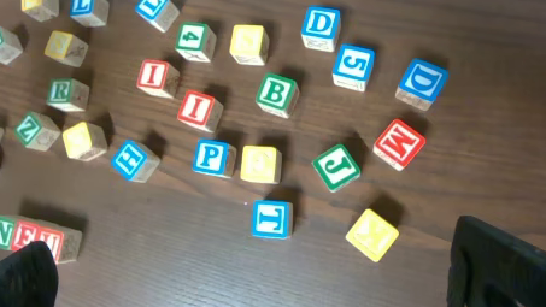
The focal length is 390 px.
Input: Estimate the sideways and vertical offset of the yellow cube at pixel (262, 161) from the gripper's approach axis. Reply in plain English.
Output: Move 18 millimeters right and 107 millimeters down.
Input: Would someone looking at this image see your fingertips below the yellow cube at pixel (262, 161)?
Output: Yes.
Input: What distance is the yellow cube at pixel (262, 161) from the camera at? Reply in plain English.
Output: Looks like 345 millimeters.
